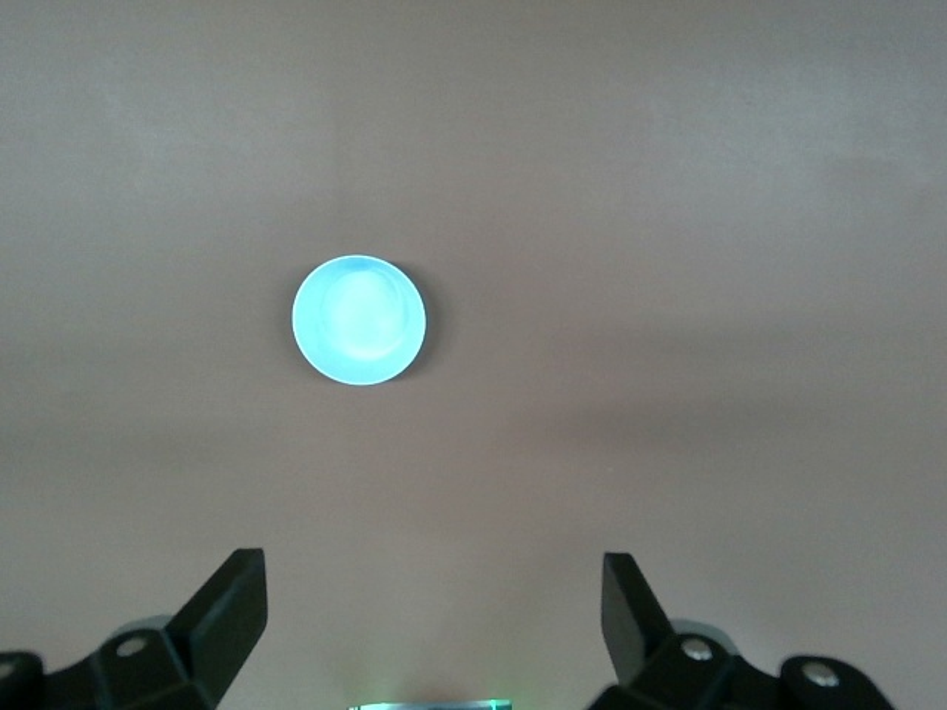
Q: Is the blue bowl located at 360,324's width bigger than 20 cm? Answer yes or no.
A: no
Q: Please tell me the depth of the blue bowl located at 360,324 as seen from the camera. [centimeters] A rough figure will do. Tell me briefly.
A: The camera is separated from the blue bowl located at 360,324 by 56 cm.
